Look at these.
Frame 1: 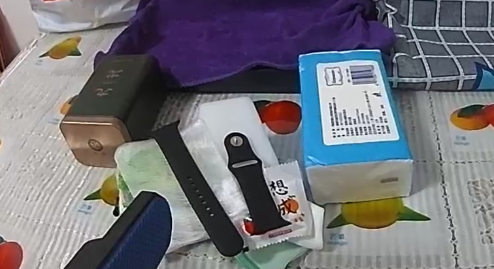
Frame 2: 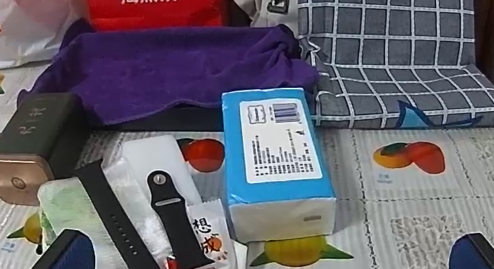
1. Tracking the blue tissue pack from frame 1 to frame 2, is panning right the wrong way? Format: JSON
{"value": "yes"}
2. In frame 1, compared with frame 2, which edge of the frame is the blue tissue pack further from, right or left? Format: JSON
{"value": "left"}
